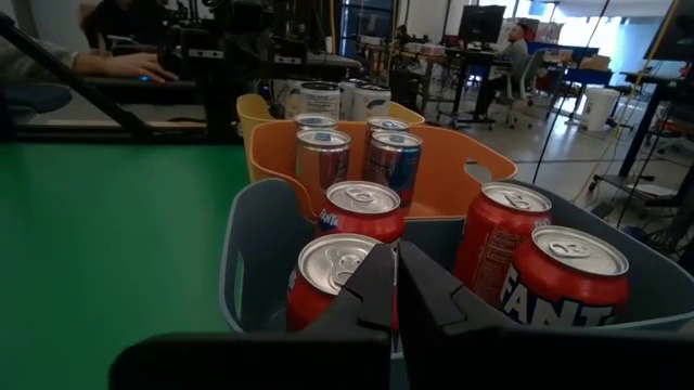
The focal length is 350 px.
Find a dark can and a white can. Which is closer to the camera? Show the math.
Dark can: at (396, 145), depth ~ 35.1 cm
White can: at (372, 95), depth ~ 51.2 cm
Depths: 35.1 < 51.2
Closer to the camera: dark can
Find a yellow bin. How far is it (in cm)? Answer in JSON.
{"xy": [252, 106], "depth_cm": 57.7}
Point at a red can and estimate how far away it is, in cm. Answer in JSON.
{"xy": [565, 290], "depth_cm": 19.8}
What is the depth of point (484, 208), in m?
0.279
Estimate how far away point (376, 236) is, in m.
0.234
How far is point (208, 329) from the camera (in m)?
0.278
